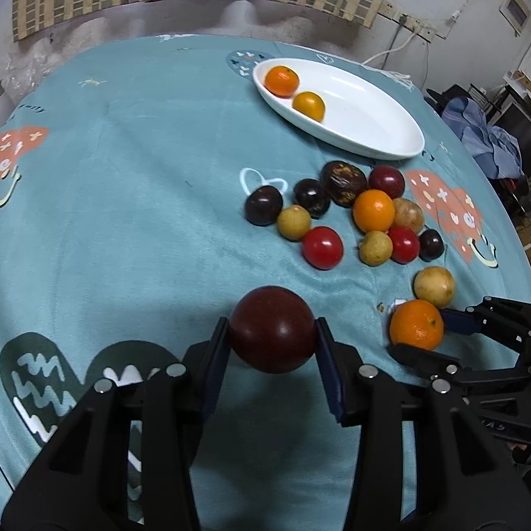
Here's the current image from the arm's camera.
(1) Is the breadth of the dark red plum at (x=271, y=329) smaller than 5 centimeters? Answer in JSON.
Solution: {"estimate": true}
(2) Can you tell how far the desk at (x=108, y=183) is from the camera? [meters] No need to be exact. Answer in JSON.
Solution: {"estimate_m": 0.17}
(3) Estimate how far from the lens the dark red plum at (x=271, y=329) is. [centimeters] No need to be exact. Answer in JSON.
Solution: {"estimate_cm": 10}
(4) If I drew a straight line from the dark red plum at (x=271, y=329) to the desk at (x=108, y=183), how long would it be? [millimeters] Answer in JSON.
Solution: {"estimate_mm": 179}
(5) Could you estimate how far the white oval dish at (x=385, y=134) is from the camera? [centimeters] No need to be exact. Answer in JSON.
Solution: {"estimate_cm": 30}
